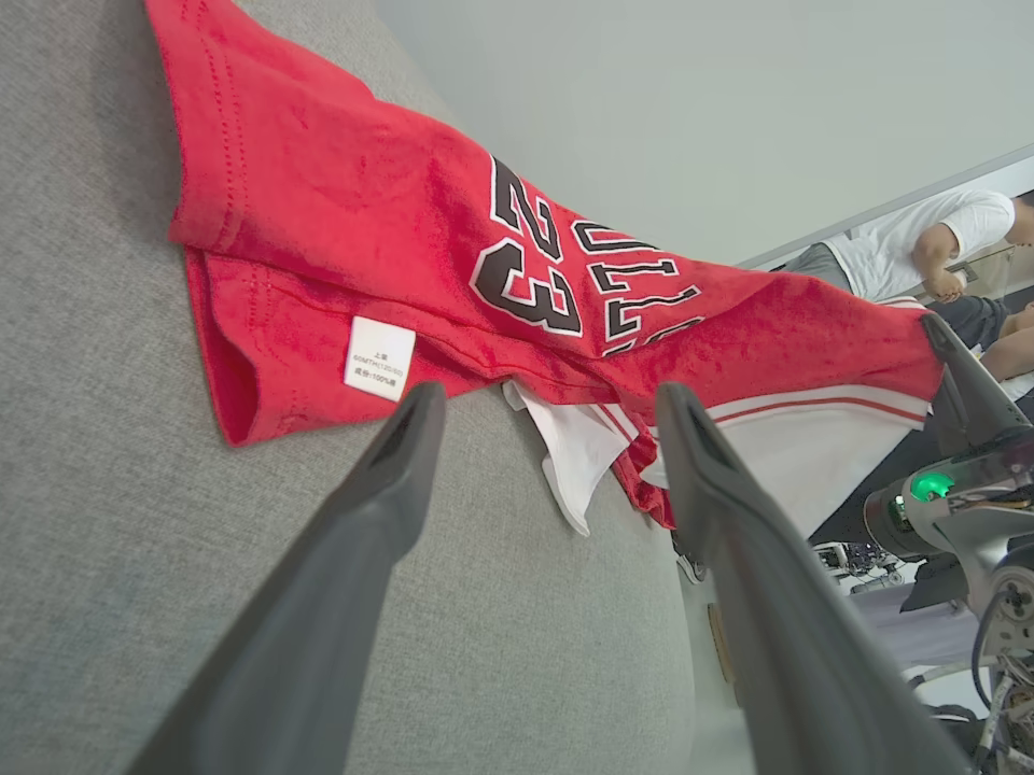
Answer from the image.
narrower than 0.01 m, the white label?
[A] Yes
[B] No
B
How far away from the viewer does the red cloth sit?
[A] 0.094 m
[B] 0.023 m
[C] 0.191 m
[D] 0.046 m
C
